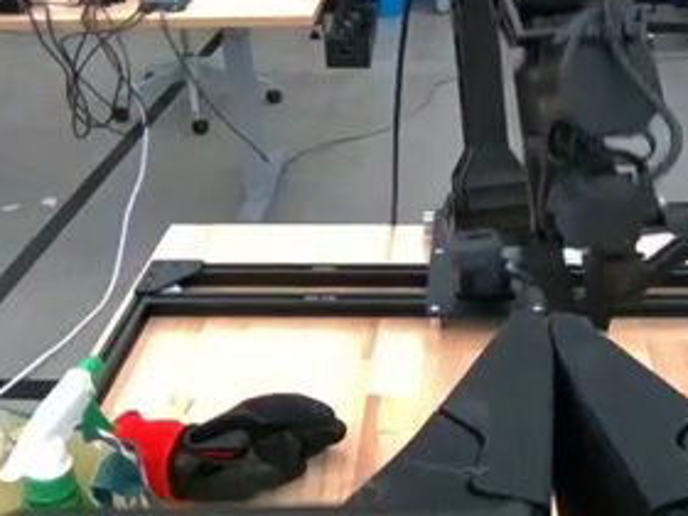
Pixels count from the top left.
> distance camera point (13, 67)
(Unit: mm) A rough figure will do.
4069 mm.
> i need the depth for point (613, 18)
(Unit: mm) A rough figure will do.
445 mm.
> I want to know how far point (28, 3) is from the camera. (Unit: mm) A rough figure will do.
2149 mm.
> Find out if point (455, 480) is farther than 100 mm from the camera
No.
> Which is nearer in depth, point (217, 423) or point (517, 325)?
Point (517, 325).
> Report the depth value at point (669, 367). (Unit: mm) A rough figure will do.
755 mm.
